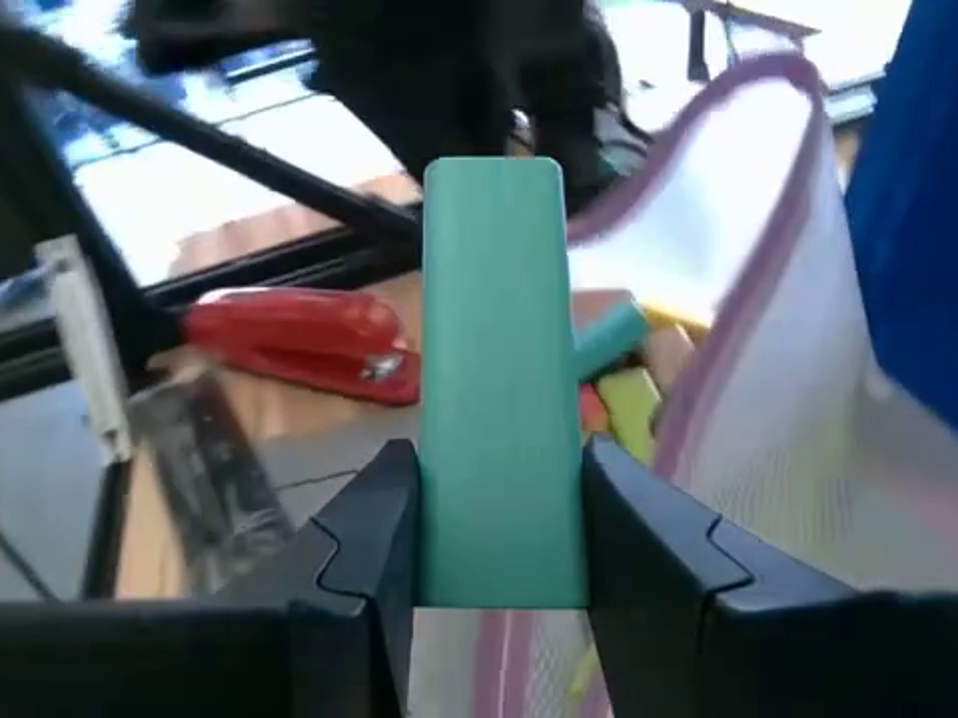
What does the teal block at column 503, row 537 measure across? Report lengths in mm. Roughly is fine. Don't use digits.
Twenty-four millimetres.

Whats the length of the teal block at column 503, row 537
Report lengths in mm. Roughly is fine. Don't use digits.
Seventy-four millimetres.

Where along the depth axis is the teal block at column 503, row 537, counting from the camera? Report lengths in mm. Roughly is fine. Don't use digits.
Ninety-three millimetres.

